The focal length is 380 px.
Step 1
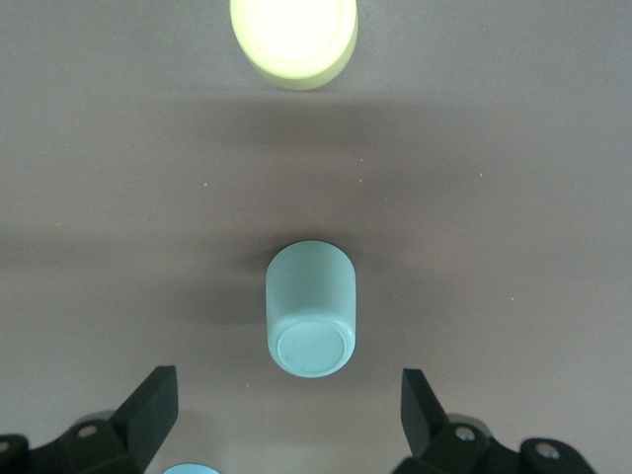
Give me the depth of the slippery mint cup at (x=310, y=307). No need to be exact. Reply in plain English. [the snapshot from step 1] Approximately 238 mm.
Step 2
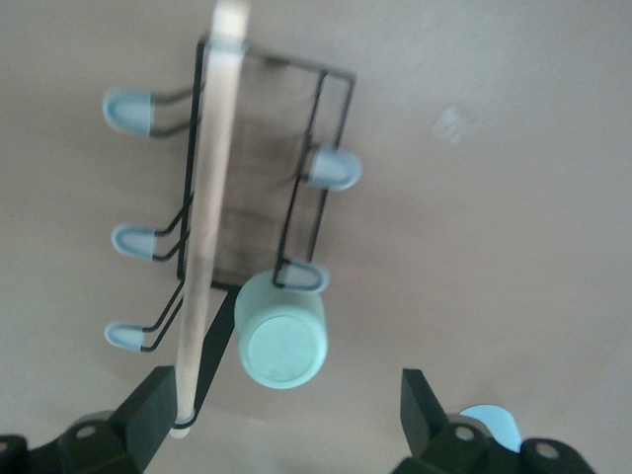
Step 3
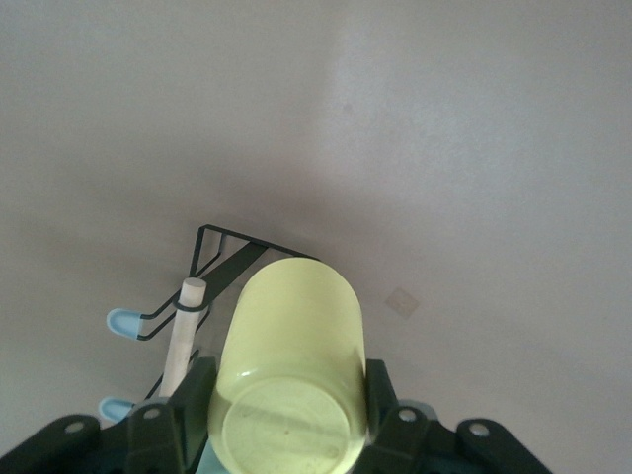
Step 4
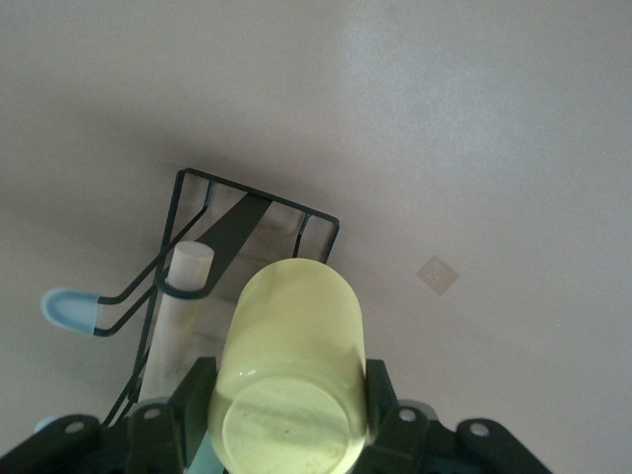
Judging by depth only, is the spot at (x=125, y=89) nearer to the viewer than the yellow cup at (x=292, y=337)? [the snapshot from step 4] Nope.
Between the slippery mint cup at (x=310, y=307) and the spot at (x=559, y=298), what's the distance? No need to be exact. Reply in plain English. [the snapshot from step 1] Just about 231 mm.
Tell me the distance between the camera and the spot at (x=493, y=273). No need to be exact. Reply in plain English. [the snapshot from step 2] About 383 mm.
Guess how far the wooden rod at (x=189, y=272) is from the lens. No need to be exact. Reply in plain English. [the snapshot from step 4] It's roughly 132 mm from the lens.
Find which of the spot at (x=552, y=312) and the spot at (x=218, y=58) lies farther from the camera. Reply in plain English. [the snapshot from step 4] The spot at (x=552, y=312) is the farther one.
